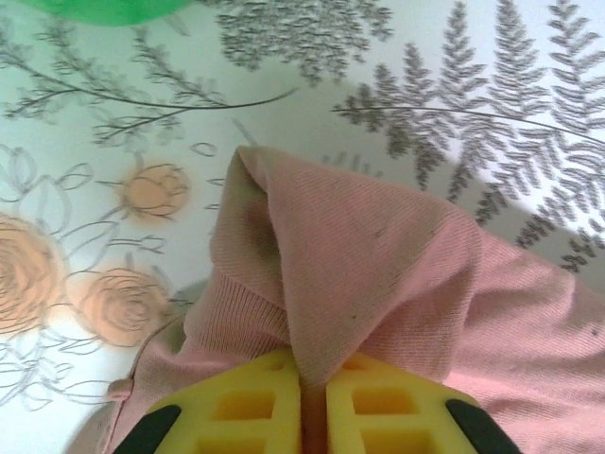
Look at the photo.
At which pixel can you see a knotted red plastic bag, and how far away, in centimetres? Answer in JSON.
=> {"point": null, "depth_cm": null}
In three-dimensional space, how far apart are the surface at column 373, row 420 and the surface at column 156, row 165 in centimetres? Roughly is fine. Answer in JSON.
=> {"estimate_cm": 10}
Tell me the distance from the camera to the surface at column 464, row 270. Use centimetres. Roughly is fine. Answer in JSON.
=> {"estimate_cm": 10}
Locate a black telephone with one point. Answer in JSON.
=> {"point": null}
